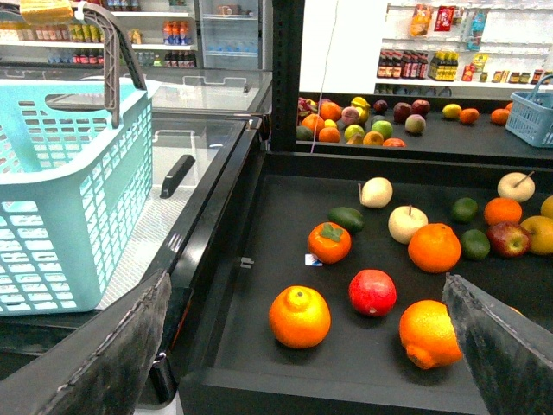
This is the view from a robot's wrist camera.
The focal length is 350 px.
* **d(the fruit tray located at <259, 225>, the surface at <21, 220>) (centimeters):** 55.8
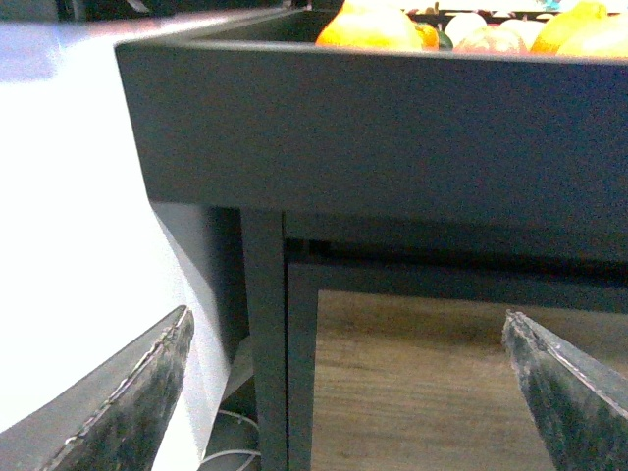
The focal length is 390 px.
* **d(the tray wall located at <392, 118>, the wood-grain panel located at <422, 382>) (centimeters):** 24.8
